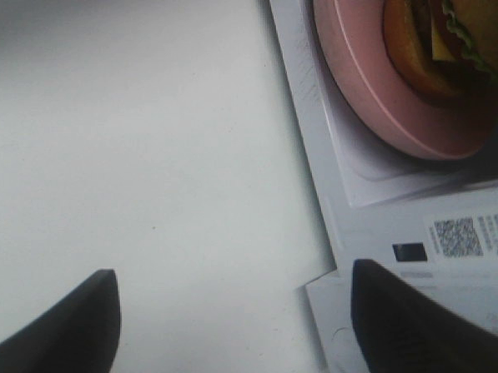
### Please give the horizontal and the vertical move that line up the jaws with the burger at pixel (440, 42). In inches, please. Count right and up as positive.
(+5.9, +2.6)

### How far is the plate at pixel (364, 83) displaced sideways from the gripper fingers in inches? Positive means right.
+3.2

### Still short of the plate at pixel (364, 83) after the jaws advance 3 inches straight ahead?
yes

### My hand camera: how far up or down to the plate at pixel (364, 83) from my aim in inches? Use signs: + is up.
+1.7

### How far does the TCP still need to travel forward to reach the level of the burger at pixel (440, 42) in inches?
8.6

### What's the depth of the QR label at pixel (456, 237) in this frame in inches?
8.2

